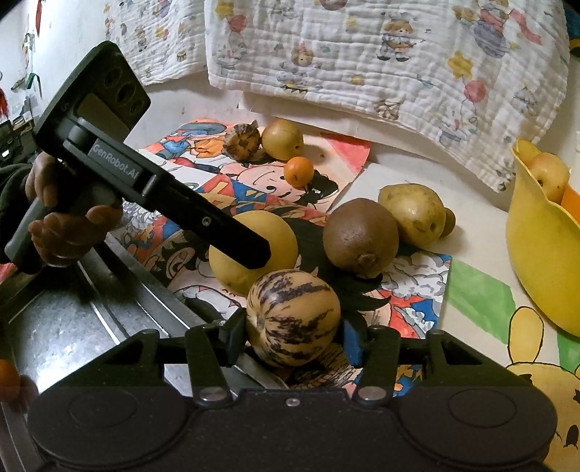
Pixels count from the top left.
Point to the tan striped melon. (x=293, y=320)
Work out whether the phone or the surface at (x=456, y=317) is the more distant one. no phone in this image
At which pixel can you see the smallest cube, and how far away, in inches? not in view
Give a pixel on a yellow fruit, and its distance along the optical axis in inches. (x=281, y=245), 6.6 inches
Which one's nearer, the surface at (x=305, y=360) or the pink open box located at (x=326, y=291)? not found
